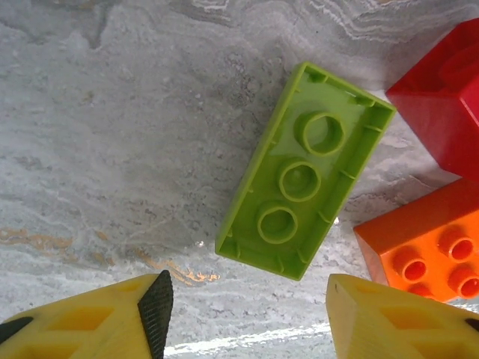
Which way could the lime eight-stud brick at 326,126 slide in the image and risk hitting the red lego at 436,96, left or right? right
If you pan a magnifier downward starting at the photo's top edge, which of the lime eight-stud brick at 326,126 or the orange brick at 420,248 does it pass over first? the lime eight-stud brick
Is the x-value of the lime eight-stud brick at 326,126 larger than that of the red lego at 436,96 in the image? no
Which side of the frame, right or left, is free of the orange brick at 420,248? left
